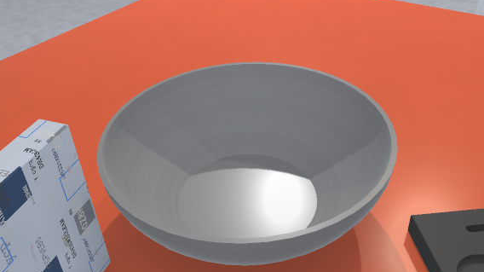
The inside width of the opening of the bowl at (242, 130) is 7.5 in.
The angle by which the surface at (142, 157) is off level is 51°.
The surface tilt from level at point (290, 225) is 0°.
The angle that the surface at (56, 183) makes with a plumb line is 0°.
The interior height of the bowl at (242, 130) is 2.4 in.
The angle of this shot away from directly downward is 54°.
